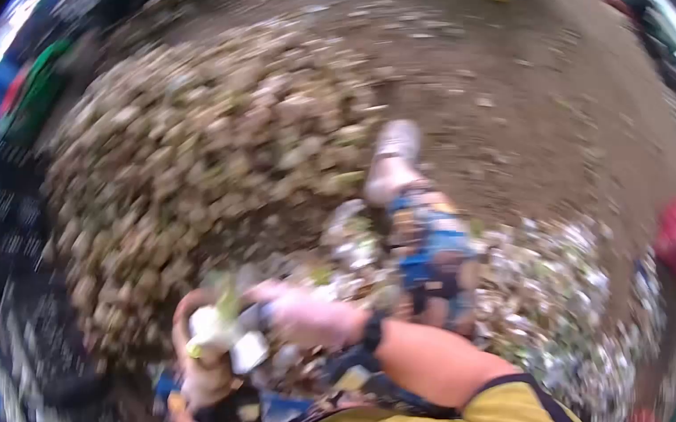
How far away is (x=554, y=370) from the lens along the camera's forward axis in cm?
48.9

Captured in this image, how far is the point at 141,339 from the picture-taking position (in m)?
0.513

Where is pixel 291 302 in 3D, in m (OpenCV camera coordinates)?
(-0.044, 0.084, 0.240)

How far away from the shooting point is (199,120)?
1.695 feet

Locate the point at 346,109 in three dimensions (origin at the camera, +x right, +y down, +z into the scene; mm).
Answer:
(18, -256, 651)

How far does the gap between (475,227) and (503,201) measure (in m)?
0.121

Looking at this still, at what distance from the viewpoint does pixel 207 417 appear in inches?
9.26

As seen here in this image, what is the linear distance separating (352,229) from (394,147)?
216 mm

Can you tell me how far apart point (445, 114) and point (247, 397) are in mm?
784

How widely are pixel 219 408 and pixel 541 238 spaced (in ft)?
2.778

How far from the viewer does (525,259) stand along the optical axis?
1.994 ft

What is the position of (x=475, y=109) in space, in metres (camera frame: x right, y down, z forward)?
(0.397, -0.311, 0.691)

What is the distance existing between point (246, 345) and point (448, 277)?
0.229 m

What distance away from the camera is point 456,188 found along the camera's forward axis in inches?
26.88

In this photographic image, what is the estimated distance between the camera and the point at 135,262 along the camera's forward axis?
51.4 centimetres

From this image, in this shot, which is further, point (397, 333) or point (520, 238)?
point (520, 238)

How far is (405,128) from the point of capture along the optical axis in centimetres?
64.6

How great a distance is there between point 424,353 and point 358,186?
42.4cm

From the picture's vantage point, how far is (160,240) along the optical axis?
0.565m

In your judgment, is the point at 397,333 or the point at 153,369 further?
the point at 153,369
